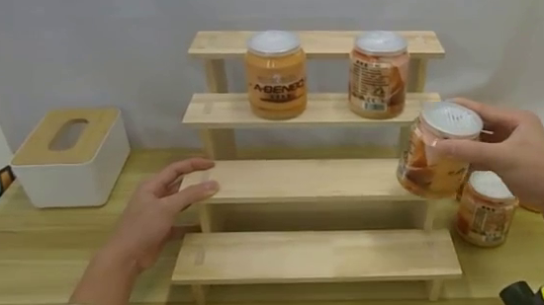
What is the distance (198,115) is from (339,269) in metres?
0.242

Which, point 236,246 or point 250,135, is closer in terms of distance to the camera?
point 236,246

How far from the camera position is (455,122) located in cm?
45.3

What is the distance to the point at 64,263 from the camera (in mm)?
640

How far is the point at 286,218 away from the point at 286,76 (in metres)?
0.215

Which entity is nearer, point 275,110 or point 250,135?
point 275,110

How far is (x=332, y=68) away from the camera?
0.751 meters

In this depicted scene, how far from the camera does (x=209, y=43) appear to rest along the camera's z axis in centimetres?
60.4

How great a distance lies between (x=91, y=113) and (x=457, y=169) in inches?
20.41

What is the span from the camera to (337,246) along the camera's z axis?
559 mm

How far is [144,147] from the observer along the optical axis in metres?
0.807

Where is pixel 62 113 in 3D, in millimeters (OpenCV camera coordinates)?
(-294, -63, 756)

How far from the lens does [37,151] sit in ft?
2.244

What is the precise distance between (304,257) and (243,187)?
10.6 centimetres

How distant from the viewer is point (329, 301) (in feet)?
1.847

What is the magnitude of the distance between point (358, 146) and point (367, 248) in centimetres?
25.6

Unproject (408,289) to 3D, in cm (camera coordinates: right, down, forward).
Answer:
(15.3, 16.9, 56.0)

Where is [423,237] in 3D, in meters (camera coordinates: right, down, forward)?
(0.169, 0.106, 0.555)

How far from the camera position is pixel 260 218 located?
64.5cm

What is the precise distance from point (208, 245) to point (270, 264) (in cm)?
7.5
